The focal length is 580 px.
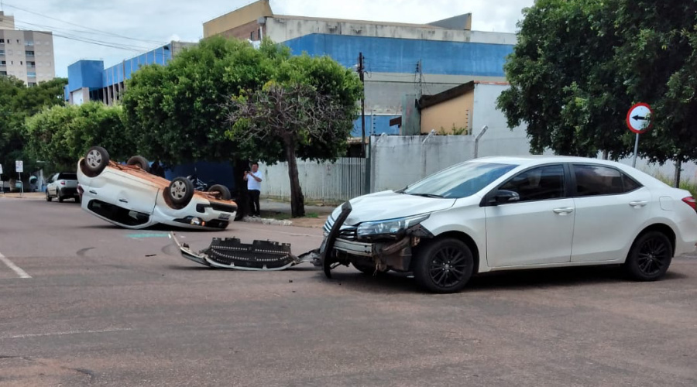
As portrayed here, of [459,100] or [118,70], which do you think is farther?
[118,70]

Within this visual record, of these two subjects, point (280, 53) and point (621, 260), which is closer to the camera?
point (621, 260)

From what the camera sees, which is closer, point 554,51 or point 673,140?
point 673,140

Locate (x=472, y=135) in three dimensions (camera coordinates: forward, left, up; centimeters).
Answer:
(2273, -487, 228)

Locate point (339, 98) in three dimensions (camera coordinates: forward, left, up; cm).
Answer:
(1853, 29, 305)

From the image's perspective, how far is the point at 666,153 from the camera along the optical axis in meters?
13.2

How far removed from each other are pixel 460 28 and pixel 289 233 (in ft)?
152

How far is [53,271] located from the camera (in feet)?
27.2

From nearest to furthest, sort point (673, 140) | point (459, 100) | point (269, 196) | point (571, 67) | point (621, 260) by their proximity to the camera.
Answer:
point (621, 260) < point (673, 140) < point (571, 67) < point (459, 100) < point (269, 196)

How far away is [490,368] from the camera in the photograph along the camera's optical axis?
4.49m

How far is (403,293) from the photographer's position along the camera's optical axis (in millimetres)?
6879

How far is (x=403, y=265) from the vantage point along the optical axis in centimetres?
661

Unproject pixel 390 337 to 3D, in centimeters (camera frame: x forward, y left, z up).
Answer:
(517, -38, -130)

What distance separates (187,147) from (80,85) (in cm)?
3861

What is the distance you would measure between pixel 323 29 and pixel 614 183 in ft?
128

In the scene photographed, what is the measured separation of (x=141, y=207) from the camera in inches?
539

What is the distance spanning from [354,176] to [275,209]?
157 inches

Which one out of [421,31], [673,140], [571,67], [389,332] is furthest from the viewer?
[421,31]

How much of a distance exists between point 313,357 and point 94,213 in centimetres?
1092

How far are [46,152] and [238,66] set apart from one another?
21092 mm

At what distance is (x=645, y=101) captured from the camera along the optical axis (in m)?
12.7

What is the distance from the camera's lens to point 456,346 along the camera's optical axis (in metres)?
4.98

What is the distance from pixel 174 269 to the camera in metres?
8.46
